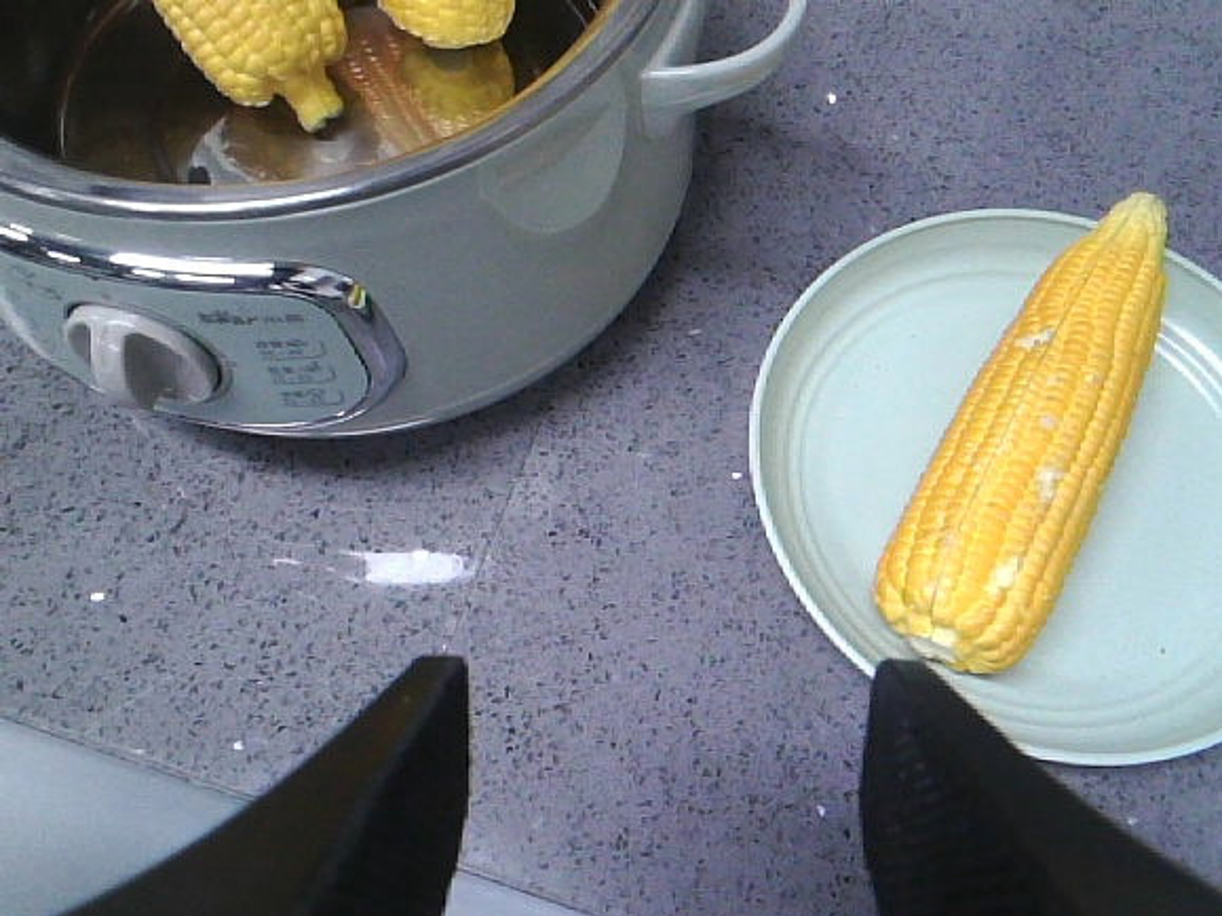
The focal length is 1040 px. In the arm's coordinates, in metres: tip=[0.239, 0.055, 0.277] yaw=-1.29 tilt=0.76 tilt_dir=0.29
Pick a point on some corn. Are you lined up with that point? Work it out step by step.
Corn: at (978, 558)
Going straight down, the gripper lands at: (668, 836)
Offset right in the picture ≈ 0.090 m
Offset up in the picture ≈ 0.077 m
Picture right, in the arm's axes = (cos(yaw), sin(yaw)) = (cos(-1.29), sin(-1.29)) = (0.277, -0.961)
Picture up, in the arm's axes = (-sin(yaw), cos(yaw)) = (0.961, 0.277)
Move = offset right × picture right + offset up × picture up = 0.090 × (0.277, -0.961) + 0.077 × (0.961, 0.277) = (0.099, -0.065) m
Target = tip + move = (0.239, 0.055) + (0.099, -0.065) = (0.338, -0.010) m
Length of the move = √(0.099² + (-0.065)²) = 0.118 m
Lined up (within 0.02 m)? 0.118 ≥ 0.02, so no
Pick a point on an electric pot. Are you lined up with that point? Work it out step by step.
Electric pot: at (387, 294)
Going straight down, the gripper lands at: (668, 836)
Offset right in the picture ≈ -0.078 m
Offset up in the picture ≈ 0.132 m
Picture right, in the arm's axes = (cos(yaw), sin(yaw)) = (cos(-1.29), sin(-1.29)) = (0.277, -0.961)
Picture up, in the arm's axes = (-sin(yaw), cos(yaw)) = (0.961, 0.277)
Move = offset right × picture right + offset up × picture up = -0.078 × (0.277, -0.961) + 0.132 × (0.961, 0.277) = (0.105, 0.112) m
Target = tip + move = (0.239, 0.055) + (0.105, 0.112) = (0.344, 0.167) m
Length of the move = √(0.105² + 0.112²) = 0.154 m
Lined up (within 0.02 m)? 0.154 ≥ 0.02, so no
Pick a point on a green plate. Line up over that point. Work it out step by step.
Green plate: at (1204, 606)
Going straight down, the gripper lands at: (668, 836)
Offset right in the picture ≈ 0.175 m
Offset up in the picture ≈ 0.074 m
Picture right, in the arm's axes = (cos(yaw), sin(yaw)) = (cos(-1.29), sin(-1.29)) = (0.277, -0.961)
Picture up, in the arm's axes = (-sin(yaw), cos(yaw)) = (0.961, 0.277)
Move = offset right × picture right + offset up × picture up = 0.175 × (0.277, -0.961) + 0.074 × (0.961, 0.277) = (0.120, -0.148) m
Target = tip + move = (0.239, 0.055) + (0.120, -0.148) = (0.359, -0.093) m
Length of the move = √(0.120² + (-0.148)²) = 0.191 m
Lined up before the move (within 0.02 m)? 0.191 ≥ 0.02, so no
